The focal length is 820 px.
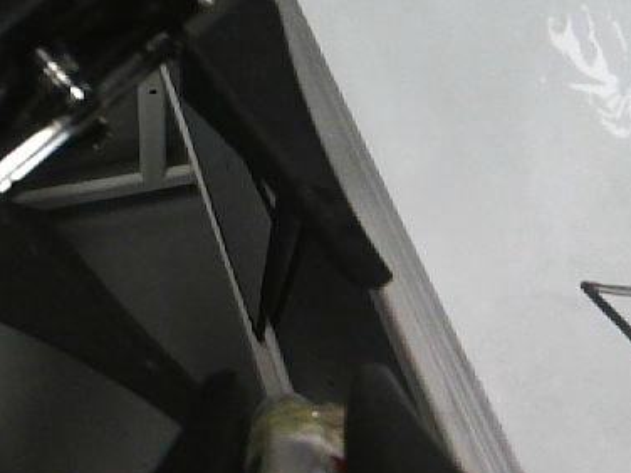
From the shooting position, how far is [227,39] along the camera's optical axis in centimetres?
16.7

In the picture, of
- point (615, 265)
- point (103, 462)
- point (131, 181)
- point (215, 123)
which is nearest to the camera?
point (215, 123)

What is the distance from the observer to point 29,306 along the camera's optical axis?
0.517 ft

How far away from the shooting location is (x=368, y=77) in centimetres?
34.1

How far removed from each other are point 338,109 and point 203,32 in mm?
185

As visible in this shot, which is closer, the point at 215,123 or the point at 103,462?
the point at 215,123

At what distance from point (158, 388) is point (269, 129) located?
0.189 feet

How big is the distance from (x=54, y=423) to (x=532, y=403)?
994 mm

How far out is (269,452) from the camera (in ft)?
0.321

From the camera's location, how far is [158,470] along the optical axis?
0.087 m

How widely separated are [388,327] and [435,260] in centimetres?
3.2

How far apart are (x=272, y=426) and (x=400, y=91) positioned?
9.51 inches

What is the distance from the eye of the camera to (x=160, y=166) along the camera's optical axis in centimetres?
125.8

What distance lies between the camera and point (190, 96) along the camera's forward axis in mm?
197

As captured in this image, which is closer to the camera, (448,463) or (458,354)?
(448,463)

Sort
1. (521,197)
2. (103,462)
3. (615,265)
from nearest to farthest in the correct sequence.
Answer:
(615,265), (521,197), (103,462)

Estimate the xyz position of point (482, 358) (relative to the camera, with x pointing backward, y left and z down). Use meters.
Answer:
(-0.284, -0.057, 0.041)

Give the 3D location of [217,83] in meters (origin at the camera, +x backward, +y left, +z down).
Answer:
(-0.169, 0.020, -0.032)

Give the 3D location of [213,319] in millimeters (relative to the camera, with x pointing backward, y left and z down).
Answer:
(-1222, 151, 123)

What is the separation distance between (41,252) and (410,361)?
0.554 ft

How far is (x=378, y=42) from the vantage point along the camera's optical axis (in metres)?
0.342

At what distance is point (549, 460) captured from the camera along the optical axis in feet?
0.864
